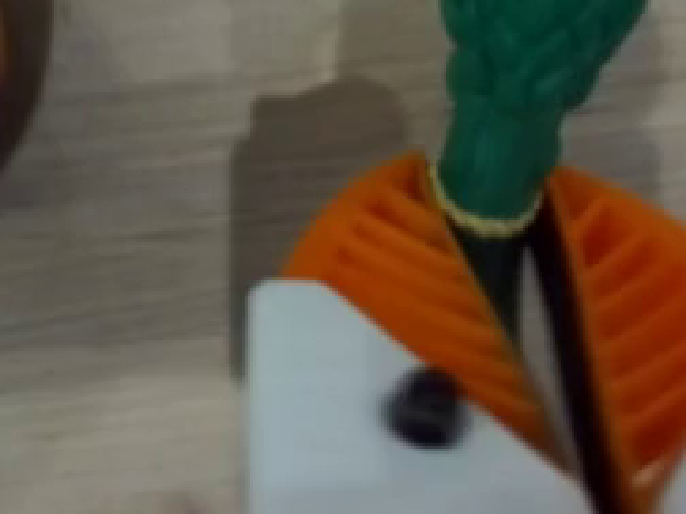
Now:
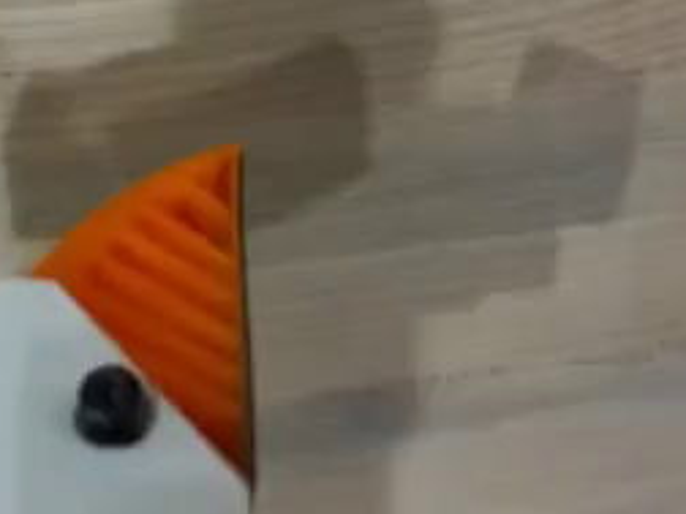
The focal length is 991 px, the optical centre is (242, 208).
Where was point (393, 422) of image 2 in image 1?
out of view
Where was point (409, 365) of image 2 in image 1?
out of view
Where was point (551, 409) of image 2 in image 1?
out of view
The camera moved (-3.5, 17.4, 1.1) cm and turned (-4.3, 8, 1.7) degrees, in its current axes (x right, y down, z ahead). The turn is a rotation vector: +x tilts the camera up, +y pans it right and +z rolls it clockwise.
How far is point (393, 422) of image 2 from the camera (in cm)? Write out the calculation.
In image 1: out of view, so can't triangulate
Depth by eye ≈ 29.9 cm
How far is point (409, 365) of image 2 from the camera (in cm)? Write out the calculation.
In image 1: out of view, so can't triangulate
Depth by eye ≈ 29.5 cm
